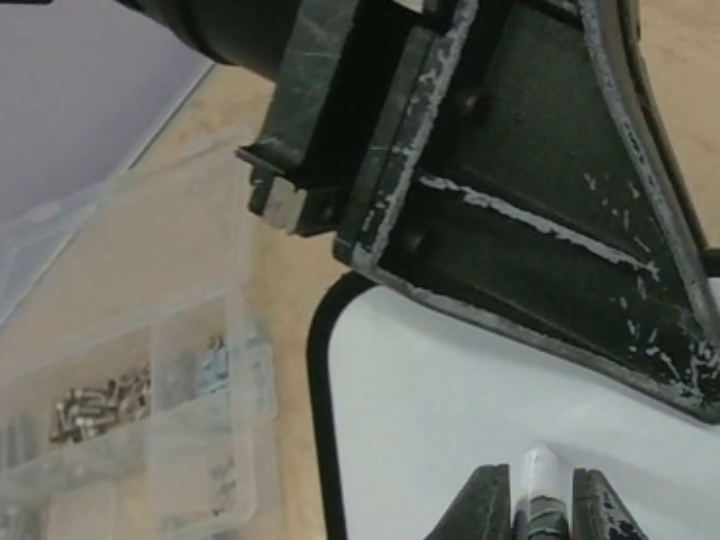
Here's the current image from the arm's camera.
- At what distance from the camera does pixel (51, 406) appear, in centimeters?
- 52.0 centimeters
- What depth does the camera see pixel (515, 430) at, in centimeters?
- 18.0 centimeters
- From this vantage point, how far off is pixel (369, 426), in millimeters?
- 196 millimeters
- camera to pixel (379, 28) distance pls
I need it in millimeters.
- 153 millimeters
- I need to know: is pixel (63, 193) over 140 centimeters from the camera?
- no
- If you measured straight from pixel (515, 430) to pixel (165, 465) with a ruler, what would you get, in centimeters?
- 28.0 centimeters
